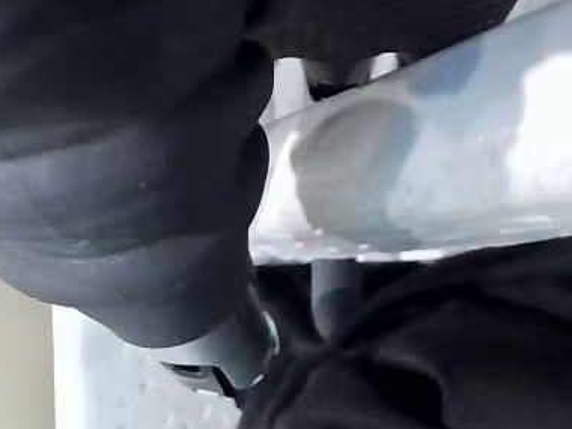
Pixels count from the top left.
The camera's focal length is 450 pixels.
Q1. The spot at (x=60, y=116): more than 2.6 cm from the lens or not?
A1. yes

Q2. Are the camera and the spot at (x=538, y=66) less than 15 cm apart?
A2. yes

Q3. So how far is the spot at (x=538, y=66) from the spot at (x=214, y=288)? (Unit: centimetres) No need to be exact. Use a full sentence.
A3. A straight line from the spot at (x=538, y=66) to the spot at (x=214, y=288) would be 6 cm long.

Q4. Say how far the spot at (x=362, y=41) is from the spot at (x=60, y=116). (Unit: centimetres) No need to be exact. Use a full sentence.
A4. Taking depth into account, the spot at (x=362, y=41) and the spot at (x=60, y=116) are 5 cm apart.

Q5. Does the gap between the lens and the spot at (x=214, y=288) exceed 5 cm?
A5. yes

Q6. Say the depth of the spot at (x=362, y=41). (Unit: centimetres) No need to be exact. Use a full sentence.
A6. The z-distance from the camera to the spot at (x=362, y=41) is 7 cm.

